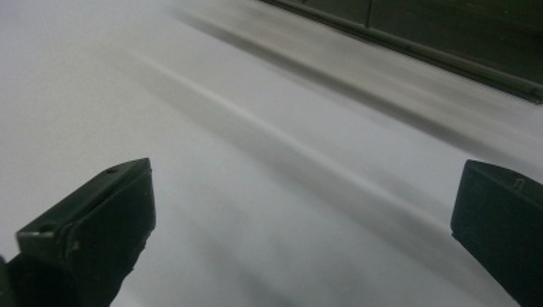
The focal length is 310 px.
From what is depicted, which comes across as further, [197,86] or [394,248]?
[197,86]

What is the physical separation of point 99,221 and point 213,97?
0.14 meters

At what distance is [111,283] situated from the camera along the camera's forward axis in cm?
6.8

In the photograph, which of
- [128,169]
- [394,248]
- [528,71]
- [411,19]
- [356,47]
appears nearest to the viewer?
[128,169]

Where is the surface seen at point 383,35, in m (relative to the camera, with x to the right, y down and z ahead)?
(0.075, -0.078, 0.203)

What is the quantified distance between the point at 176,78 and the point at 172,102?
0.074ft

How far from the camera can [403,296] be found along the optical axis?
121 millimetres

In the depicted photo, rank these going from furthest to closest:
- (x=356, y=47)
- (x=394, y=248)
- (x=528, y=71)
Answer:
(x=356, y=47) > (x=528, y=71) > (x=394, y=248)

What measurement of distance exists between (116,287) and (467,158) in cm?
16.2

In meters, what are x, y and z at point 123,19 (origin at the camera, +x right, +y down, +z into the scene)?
(-0.125, -0.113, 0.256)

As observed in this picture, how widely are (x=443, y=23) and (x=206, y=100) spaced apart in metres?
0.15

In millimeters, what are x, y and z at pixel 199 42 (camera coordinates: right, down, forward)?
(-54, -82, 228)

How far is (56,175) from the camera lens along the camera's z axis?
169 millimetres

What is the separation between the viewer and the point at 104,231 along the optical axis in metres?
0.07

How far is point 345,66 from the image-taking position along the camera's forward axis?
20.0 centimetres

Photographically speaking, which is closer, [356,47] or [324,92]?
[324,92]

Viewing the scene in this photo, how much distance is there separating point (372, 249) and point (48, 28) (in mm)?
302

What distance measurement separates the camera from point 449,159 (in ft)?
0.51

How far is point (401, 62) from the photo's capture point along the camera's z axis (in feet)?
0.65

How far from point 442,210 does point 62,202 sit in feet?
0.48

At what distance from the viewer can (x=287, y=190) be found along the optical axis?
15.2 centimetres

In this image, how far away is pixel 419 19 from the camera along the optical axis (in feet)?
0.59
